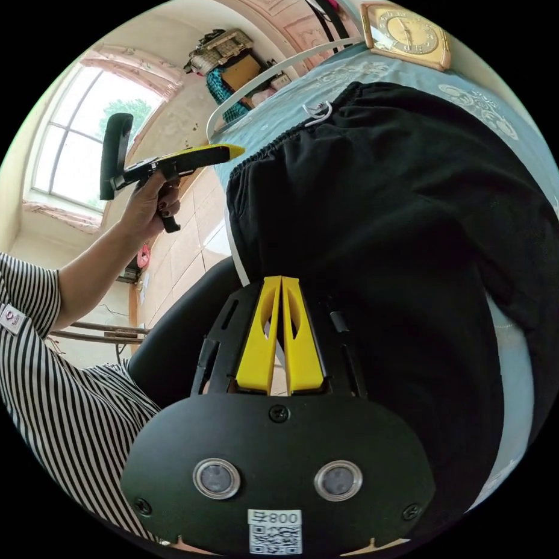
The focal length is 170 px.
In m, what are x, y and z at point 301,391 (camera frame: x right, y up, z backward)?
(0.009, -0.044, -0.057)

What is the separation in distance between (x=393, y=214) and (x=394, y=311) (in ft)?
0.28

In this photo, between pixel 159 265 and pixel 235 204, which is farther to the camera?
pixel 159 265

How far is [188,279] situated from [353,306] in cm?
144.3

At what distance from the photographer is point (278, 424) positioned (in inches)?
1.57

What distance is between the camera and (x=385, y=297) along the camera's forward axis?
0.12 m

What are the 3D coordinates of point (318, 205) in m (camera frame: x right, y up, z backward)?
(0.042, 0.082, -0.173)

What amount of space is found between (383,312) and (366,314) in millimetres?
15

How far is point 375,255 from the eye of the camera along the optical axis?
13.3 centimetres

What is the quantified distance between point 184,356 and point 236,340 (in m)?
0.19

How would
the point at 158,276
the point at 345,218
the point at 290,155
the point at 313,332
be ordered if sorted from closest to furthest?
the point at 313,332 < the point at 345,218 < the point at 290,155 < the point at 158,276

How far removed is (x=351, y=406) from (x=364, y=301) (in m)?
0.11

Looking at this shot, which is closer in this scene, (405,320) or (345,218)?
(405,320)

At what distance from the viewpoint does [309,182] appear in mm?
181

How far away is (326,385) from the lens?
0.06 metres

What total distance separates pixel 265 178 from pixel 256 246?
98 mm

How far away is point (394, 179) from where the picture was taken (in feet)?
0.44

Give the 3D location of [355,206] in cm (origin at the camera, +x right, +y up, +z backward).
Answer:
(7.6, 7.4, -15.1)

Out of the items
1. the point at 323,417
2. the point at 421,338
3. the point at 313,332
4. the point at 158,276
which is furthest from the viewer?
the point at 158,276

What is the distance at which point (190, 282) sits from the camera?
127.7 cm

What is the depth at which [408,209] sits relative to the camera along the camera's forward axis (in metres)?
0.12

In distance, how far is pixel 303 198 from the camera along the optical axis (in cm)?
18.2

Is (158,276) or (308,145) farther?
(158,276)
